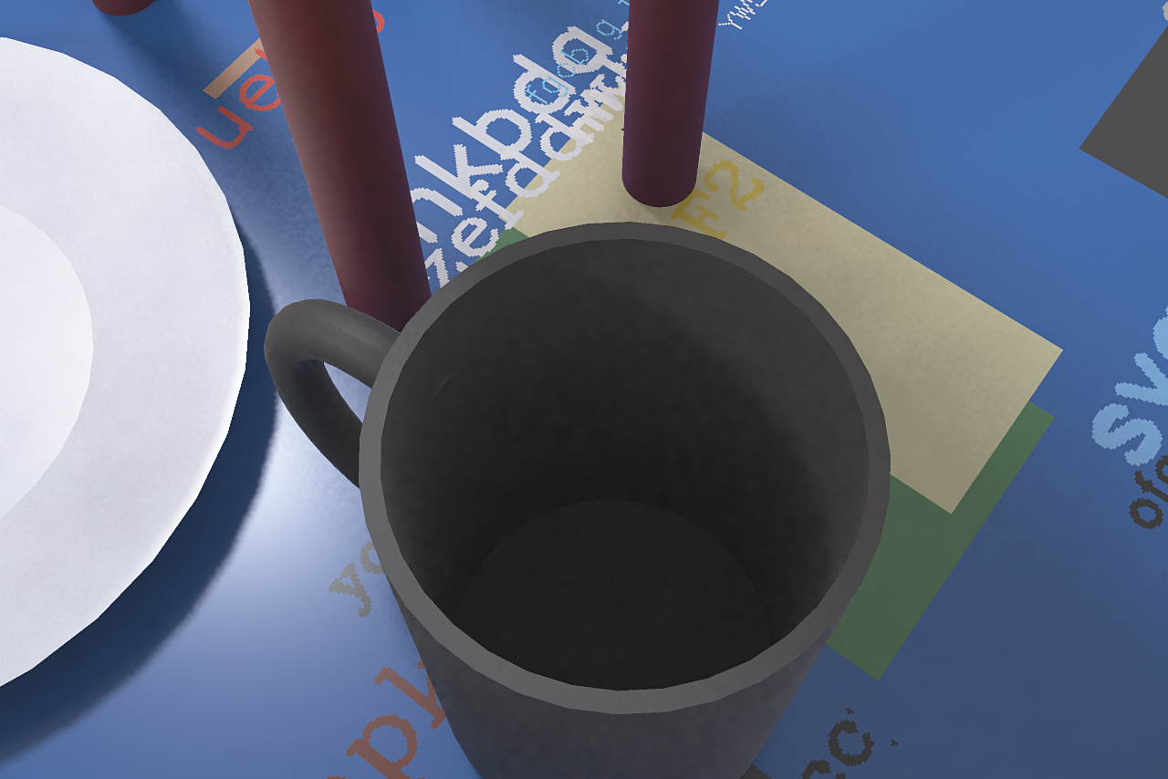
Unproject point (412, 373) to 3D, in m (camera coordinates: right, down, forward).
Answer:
(-0.025, -0.002, 0.201)

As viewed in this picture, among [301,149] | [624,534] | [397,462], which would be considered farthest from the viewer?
[624,534]

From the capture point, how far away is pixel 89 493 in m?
0.298

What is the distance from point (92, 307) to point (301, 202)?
0.056 meters

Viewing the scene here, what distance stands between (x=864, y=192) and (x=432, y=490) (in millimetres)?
158

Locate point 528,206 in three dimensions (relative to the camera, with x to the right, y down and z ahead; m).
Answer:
(-0.014, -0.045, 0.341)

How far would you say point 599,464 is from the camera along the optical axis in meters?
0.285

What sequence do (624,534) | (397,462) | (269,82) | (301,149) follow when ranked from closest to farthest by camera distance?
(397,462)
(301,149)
(624,534)
(269,82)

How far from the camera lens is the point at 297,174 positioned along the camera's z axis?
13.60 inches

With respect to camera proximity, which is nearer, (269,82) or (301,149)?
(301,149)

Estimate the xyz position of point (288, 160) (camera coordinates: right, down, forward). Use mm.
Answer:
(-75, -58, 347)

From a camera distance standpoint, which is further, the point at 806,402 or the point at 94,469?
the point at 94,469

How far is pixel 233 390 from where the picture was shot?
0.302 m

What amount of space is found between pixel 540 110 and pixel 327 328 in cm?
15.4

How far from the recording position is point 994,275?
0.333 m

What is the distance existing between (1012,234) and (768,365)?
0.471 feet

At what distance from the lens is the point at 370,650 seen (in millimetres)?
294

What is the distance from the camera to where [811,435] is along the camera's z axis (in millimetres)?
220

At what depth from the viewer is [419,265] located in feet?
0.946

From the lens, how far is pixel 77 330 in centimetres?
32.2

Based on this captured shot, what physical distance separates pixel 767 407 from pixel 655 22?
0.307 feet

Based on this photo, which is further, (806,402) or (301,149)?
(301,149)

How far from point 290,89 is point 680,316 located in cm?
7.4
